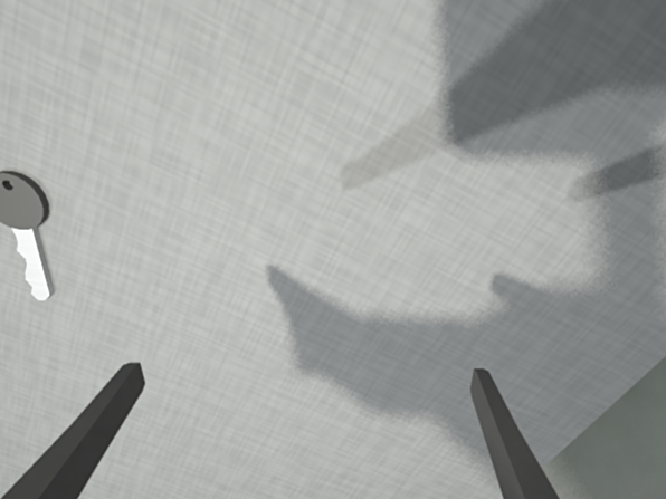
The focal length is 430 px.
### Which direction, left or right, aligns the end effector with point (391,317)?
right

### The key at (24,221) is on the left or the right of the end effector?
left

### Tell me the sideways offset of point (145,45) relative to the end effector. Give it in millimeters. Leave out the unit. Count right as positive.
-57

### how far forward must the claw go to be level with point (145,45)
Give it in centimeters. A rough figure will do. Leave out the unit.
8

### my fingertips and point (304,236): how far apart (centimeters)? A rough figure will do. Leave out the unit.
8

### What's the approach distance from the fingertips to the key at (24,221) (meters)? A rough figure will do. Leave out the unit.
0.08

